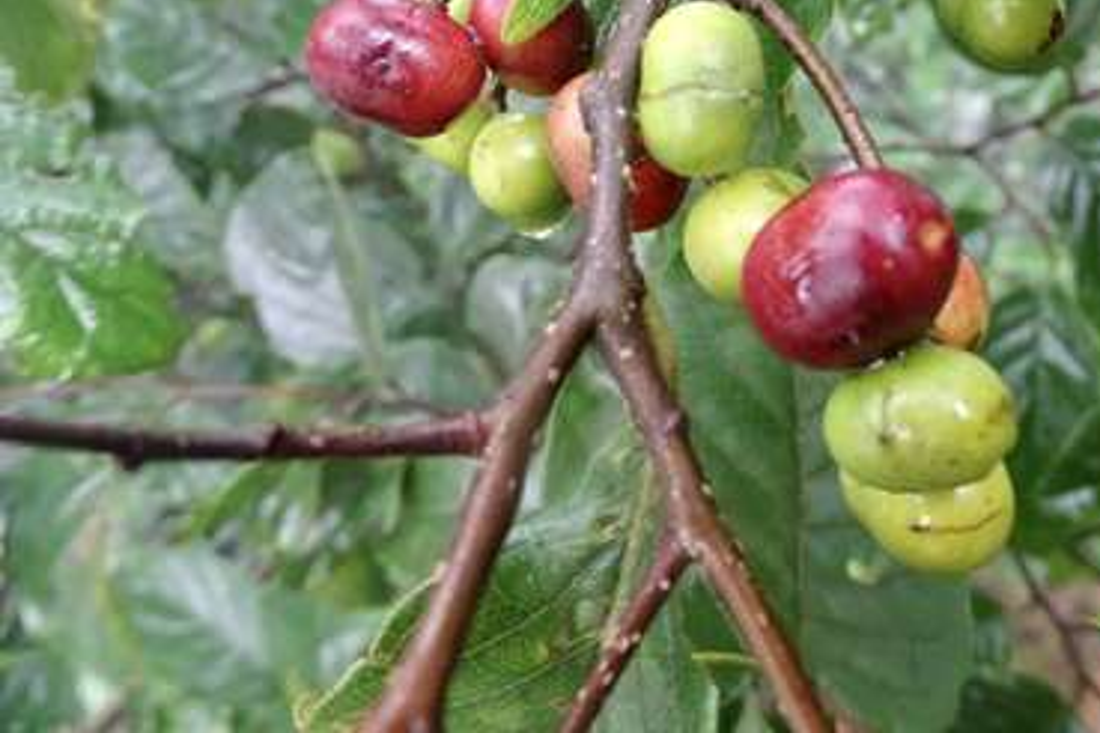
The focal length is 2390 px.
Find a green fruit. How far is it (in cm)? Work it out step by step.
Pixel: (922, 421)
Edge pixels: (827, 436), (1012, 406)
Apparent span = √((1012 − 827)² + (436 − 406)²) = 187 px
Real span ≈ 1.3 cm
Distance from the camera = focal length × real span / apparent span = 2390 × 1.3 / 187 = 16.6 cm
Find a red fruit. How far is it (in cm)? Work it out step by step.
Pixel: (851, 269)
Edge pixels: (758, 329), (943, 210)
Apparent span = √((943 − 758)² + (329 − 210)²) = 220 px
Real span ≈ 1.5 cm
Distance from the camera = focal length × real span / apparent span = 2390 × 1.5 / 220 = 16.3 cm
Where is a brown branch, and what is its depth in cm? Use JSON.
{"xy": [797, 46], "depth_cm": 16.6}
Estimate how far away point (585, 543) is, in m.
0.196
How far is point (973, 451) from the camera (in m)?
0.170
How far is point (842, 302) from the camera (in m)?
0.160
